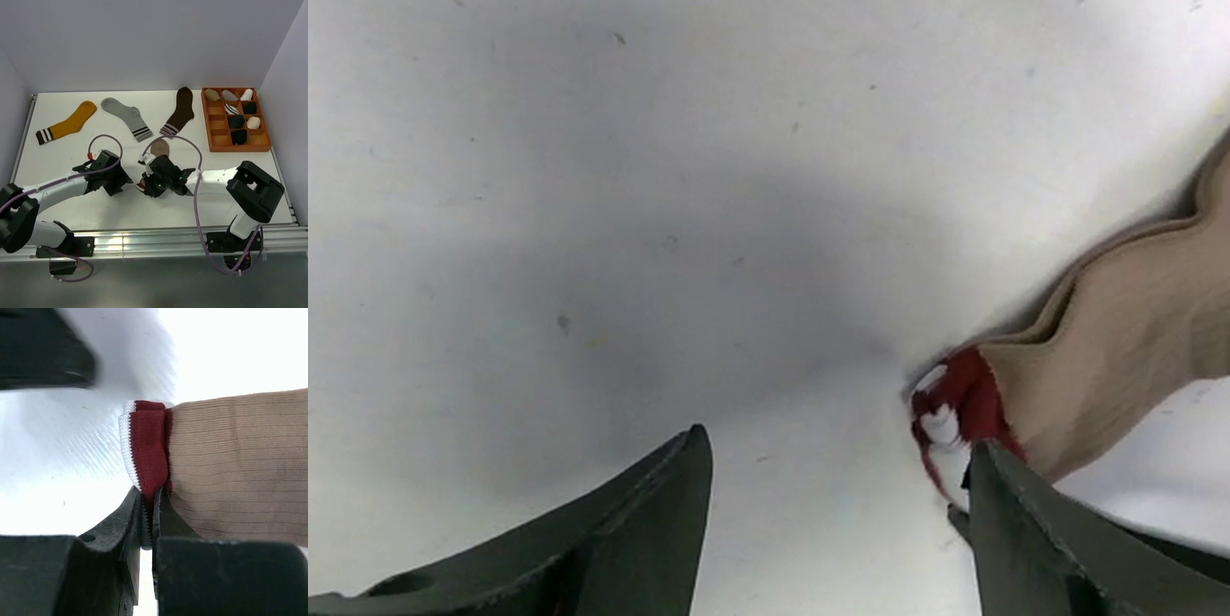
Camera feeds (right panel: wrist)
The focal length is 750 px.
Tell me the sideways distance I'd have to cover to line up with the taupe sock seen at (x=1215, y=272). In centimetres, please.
right 10.8
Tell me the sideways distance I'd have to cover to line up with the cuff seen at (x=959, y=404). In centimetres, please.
right 2.9
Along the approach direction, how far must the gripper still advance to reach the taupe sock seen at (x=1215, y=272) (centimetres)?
8.2
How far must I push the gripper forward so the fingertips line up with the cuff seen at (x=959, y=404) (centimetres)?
3.3
